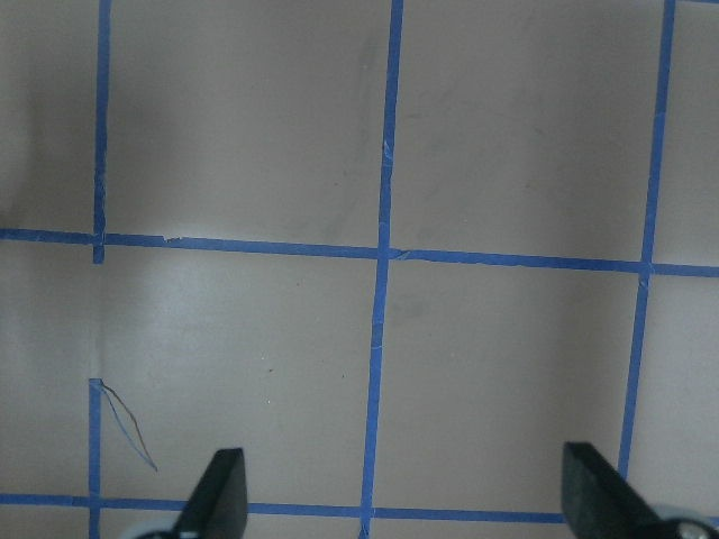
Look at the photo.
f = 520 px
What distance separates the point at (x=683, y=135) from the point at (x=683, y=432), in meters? 0.275 m
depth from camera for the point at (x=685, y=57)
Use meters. 0.452 m
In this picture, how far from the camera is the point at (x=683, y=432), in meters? 0.485 m
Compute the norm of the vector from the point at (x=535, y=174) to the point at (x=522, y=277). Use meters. 0.092 m
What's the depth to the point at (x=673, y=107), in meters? 0.455 m
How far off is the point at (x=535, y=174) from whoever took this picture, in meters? 0.456 m
